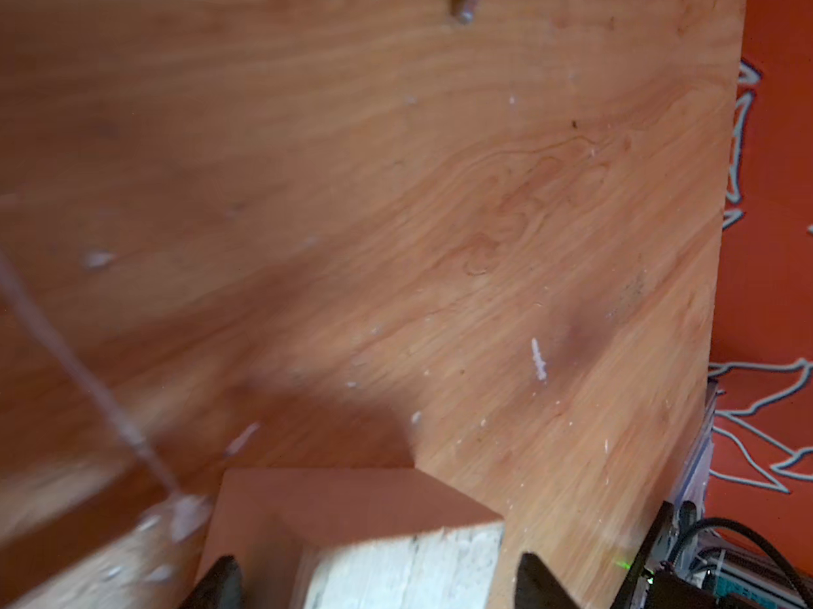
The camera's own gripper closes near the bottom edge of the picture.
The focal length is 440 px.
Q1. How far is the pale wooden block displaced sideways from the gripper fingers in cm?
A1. left 0.3

